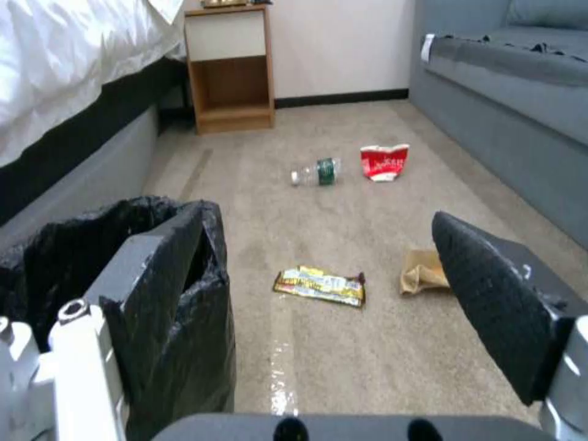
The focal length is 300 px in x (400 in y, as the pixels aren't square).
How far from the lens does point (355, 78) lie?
179.7cm

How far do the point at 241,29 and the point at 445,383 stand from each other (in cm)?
134.1

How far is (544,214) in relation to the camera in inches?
32.31

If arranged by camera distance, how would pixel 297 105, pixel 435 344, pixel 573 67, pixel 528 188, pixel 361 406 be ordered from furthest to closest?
1. pixel 297 105
2. pixel 528 188
3. pixel 573 67
4. pixel 435 344
5. pixel 361 406

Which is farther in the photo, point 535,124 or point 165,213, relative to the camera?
point 535,124

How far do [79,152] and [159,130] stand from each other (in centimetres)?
94.8

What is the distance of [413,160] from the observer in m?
1.166

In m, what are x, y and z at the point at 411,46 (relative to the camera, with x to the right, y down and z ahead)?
(0.689, -0.761, 1.724)

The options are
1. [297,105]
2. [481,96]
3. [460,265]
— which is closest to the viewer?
[460,265]

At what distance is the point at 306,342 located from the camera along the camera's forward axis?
0.577 metres

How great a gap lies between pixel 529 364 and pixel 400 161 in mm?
1037

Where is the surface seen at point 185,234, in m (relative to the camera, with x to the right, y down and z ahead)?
(-0.042, 0.004, 0.116)

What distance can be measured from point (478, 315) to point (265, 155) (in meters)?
1.221

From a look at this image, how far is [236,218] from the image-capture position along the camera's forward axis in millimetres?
926

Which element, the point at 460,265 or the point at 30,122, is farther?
the point at 30,122

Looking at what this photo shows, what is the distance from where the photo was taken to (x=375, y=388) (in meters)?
0.501

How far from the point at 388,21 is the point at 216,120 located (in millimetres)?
1053

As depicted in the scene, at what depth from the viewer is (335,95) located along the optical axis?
72.24 inches

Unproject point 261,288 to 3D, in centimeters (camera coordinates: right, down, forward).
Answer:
(-7.5, 11.9, 69.2)

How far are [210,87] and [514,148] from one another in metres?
1.515

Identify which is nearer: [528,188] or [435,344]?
[435,344]

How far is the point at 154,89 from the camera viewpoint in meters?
1.252

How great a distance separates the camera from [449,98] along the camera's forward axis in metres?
1.278
